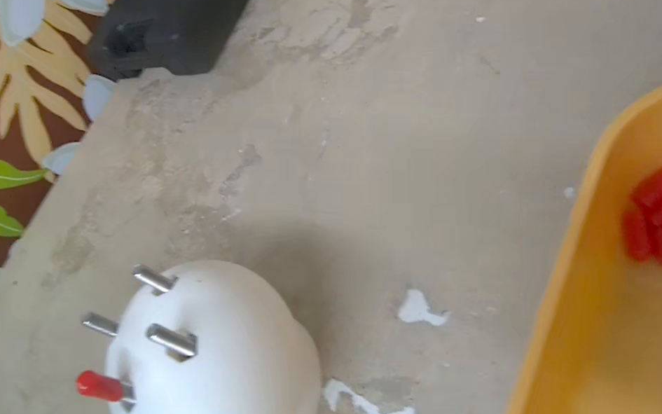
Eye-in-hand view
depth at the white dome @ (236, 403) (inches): 9
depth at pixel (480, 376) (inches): 11
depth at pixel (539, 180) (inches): 12
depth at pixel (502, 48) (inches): 15
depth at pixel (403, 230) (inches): 13
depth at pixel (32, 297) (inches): 21
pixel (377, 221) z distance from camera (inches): 14
